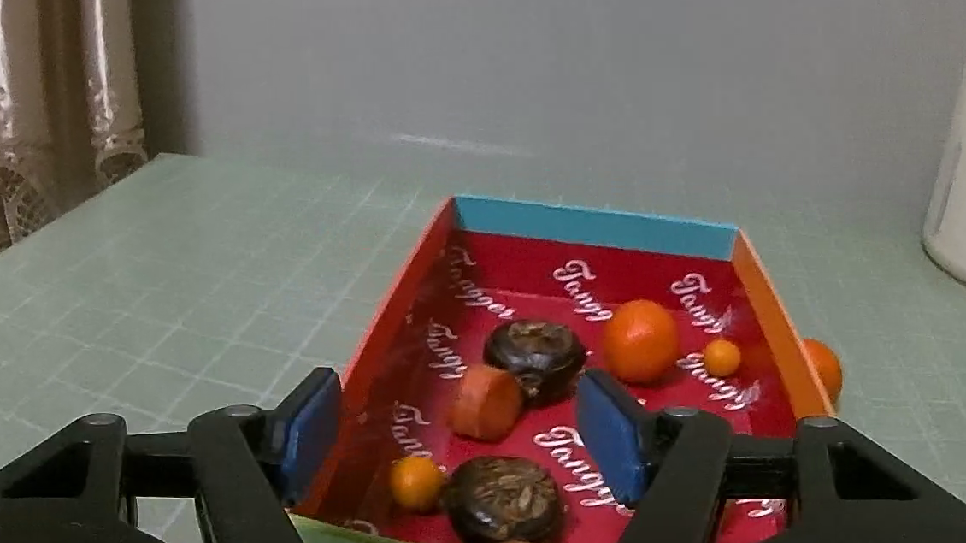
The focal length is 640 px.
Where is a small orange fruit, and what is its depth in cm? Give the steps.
Pixel: (639, 333)
Opposite edges: (641, 299), (641, 383)
Span in the image = 383 - 299 = 84 px
Physical span ≈ 3.9 cm
Depth = focal length * physical span / span in the image = 640 * 3.9 / 84 = 29.7 cm
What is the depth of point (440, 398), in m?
0.277
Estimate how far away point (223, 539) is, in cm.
6.4
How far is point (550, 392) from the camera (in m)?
0.271
